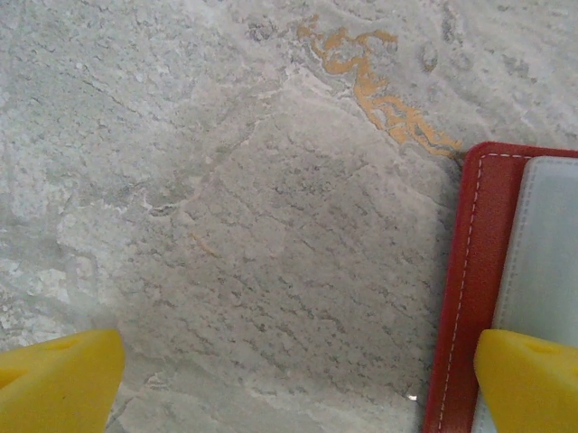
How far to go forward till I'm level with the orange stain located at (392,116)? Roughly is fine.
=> 3 cm
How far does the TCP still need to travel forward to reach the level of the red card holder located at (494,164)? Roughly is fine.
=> 2 cm
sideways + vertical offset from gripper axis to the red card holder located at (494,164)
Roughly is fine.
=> Right 5 cm, up 4 cm
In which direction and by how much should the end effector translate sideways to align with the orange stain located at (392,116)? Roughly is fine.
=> Right 3 cm
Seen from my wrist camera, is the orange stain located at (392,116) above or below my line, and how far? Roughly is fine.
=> Up 5 cm
